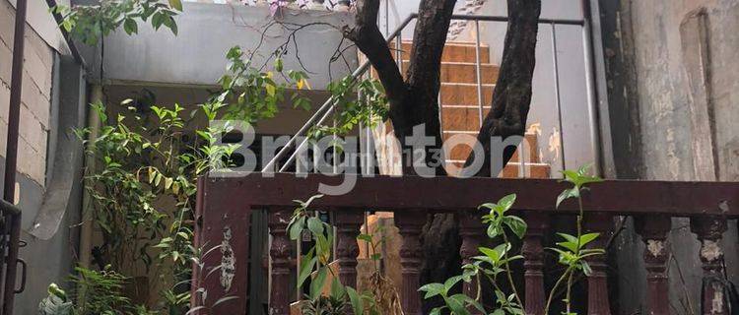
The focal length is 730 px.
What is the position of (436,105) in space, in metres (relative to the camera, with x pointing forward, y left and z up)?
(2.82, -0.26, 0.20)

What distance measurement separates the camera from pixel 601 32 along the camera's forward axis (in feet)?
10.8

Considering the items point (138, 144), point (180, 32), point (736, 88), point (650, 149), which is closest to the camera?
point (736, 88)

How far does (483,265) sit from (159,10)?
174 cm

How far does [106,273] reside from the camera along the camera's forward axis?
4094 mm

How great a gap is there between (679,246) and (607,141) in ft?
2.51

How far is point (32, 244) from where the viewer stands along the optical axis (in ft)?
12.0

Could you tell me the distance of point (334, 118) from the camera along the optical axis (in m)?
3.95

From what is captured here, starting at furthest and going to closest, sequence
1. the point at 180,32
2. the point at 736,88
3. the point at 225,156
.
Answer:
the point at 180,32 > the point at 225,156 > the point at 736,88

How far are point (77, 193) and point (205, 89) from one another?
119 centimetres

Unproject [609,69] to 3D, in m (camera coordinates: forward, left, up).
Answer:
(3.25, -1.06, 0.39)

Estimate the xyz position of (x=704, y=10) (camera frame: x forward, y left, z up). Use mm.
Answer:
(2463, -1122, 494)

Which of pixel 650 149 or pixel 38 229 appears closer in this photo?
pixel 650 149

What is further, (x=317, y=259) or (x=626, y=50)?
(x=626, y=50)

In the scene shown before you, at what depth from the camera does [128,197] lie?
456 cm

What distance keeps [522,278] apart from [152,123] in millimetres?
3864

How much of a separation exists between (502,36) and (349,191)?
364 centimetres

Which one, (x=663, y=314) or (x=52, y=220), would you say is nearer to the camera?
(x=663, y=314)

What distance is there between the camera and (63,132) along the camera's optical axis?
4.47 metres

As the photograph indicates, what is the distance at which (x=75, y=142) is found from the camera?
459 cm

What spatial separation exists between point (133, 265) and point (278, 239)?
3836 mm

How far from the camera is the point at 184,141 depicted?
6.02 metres

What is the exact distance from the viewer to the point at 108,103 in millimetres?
5590
